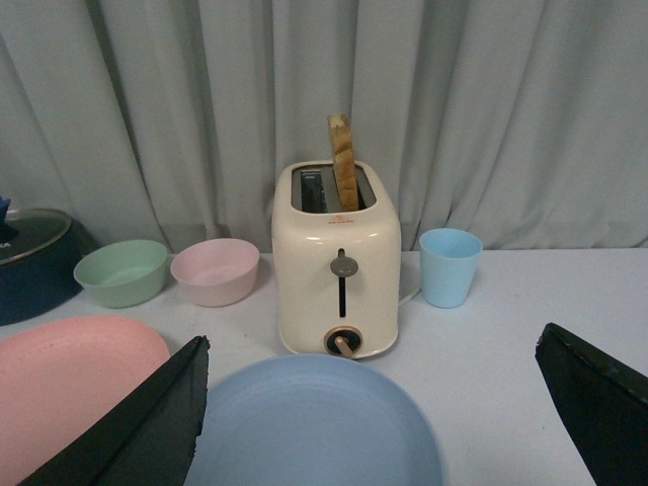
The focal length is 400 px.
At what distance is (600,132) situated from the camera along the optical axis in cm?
51.6

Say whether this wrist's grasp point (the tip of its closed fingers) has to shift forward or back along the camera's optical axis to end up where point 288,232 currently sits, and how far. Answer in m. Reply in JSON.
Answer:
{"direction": "forward", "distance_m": 0.274}

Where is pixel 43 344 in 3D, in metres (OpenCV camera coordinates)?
(-0.314, 0.108, 0.445)

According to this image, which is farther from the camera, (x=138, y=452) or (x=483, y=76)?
(x=483, y=76)

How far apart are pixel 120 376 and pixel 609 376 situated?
45.0 centimetres

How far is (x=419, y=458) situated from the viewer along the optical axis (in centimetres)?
32.2

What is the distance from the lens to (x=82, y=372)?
1.402ft

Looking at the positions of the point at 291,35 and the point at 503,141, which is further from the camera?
the point at 503,141

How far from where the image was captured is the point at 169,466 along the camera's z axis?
82mm

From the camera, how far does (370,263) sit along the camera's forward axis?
1.227ft

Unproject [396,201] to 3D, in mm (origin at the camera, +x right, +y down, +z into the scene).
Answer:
(100, -64, 559)

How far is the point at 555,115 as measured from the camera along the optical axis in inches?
20.22

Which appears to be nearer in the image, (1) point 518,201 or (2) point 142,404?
(2) point 142,404

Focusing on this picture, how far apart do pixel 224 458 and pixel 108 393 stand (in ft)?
0.49

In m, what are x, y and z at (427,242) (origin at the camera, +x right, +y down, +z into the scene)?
(0.133, -0.007, 0.521)

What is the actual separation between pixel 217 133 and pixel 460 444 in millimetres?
442

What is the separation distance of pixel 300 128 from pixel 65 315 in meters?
0.39

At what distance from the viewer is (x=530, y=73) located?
47.9 cm

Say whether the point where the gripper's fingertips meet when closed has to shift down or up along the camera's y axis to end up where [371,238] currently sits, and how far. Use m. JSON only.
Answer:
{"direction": "up", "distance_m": 0.031}

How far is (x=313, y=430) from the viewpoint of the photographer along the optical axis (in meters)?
0.36

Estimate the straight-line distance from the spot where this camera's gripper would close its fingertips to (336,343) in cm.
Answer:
30.7

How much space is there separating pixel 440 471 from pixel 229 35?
18.53 inches

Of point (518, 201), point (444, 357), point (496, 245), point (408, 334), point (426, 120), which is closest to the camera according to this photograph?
point (444, 357)

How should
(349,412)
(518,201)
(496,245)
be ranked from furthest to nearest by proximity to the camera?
(496,245) → (518,201) → (349,412)

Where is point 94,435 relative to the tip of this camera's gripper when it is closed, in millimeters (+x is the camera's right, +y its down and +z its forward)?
(-48, 10, -31)

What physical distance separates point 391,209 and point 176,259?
305 millimetres

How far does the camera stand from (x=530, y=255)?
2.039 feet
